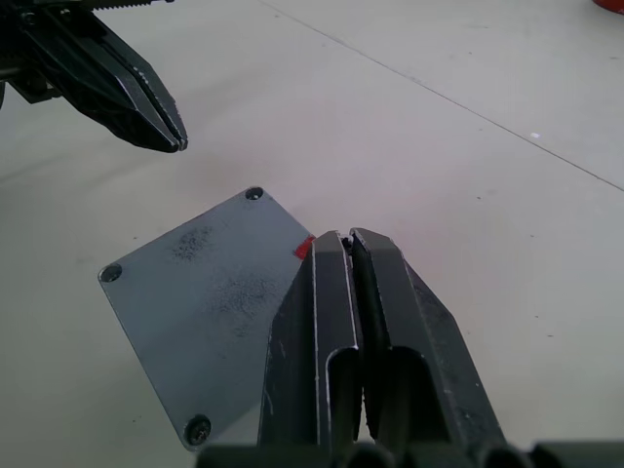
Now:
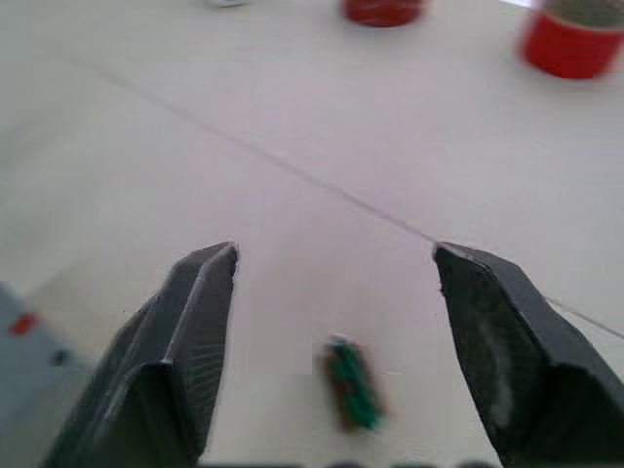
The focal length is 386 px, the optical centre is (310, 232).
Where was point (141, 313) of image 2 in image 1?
on the gripper
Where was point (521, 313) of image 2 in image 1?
on the gripper
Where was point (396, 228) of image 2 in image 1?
out of view
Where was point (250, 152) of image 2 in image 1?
[474, 134]
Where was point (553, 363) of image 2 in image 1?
on the gripper
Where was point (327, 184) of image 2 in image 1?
[578, 186]
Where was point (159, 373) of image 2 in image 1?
on the gripper
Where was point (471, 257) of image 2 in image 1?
on the gripper
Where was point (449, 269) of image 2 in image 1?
on the gripper
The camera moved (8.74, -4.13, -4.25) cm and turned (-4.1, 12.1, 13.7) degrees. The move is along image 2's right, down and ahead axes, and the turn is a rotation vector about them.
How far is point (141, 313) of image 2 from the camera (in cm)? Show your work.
Same point in image 1: it moves with the camera, so can't triangulate
Depth ≈ 6.7 cm
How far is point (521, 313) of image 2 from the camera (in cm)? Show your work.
Same point in image 1: it moves with the camera, so can't triangulate
Depth ≈ 6.3 cm
